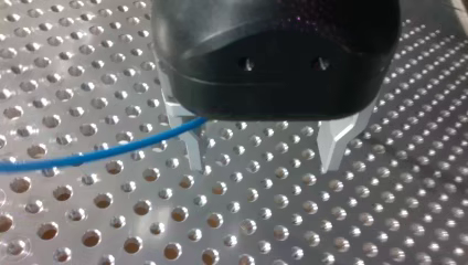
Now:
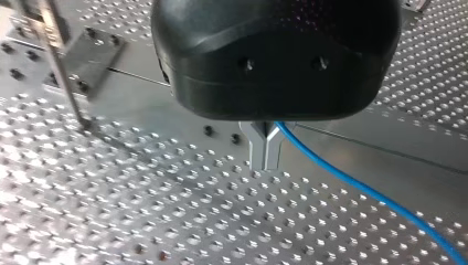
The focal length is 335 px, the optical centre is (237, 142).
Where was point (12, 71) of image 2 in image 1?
out of view
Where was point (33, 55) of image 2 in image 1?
out of view
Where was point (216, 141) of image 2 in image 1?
out of view
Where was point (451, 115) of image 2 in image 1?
out of view
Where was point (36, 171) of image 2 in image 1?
out of view
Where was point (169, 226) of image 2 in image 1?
out of view
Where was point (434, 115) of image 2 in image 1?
out of view
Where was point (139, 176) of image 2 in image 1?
out of view
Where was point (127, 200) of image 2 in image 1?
out of view
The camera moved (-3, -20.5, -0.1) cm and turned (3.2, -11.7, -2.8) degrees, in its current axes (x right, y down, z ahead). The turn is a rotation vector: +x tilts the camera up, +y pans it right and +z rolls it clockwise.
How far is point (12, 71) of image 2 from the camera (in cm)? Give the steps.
Same point in image 1: out of view, so can't triangulate
Estimated depth ≈ 35.6 cm
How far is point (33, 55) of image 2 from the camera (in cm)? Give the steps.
Same point in image 1: out of view, so can't triangulate
Estimated depth ≈ 37.4 cm
